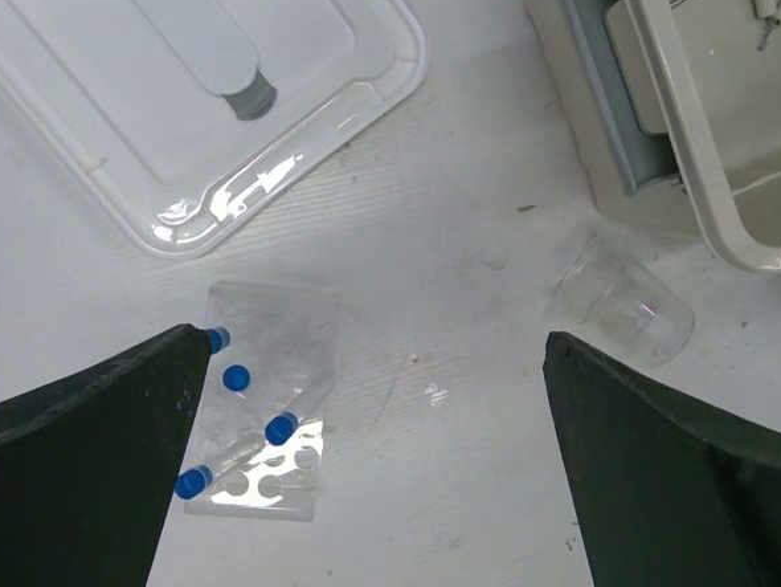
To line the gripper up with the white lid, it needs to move 11.5 cm left.
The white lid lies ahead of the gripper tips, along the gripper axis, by 22.9 cm.
